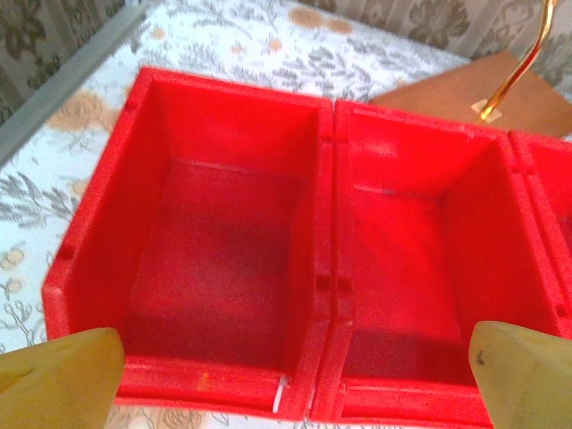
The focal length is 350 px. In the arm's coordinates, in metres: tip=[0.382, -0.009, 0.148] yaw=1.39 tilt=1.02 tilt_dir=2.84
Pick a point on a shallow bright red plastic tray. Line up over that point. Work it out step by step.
Shallow bright red plastic tray: at (287, 267)
Where the gripper would land: (263, 382)
Gap right in the picture ≈ 0.019 m
Gap up in the picture ≈ 0.078 m
Picture right, in the arm's axes = (cos(yaw), sin(yaw)) = (cos(1.39), sin(1.39)) = (0.180, 0.984)
Picture up, in the arm's axes = (-sin(yaw), cos(yaw)) = (-0.984, 0.180)
Move = gap right × picture right + gap up × picture up = 0.019 × (0.180, 0.984) + 0.078 × (-0.984, 0.180) = (-0.073, 0.033) m
Goal = tip + move = (0.382, -0.009) + (-0.073, 0.033) = (0.309, 0.024) m
Length of the move = √((-0.073)² + 0.033²) = 0.080 m
Lined up before the move (within 0.02 m)? 0.080 ≥ 0.02, so no
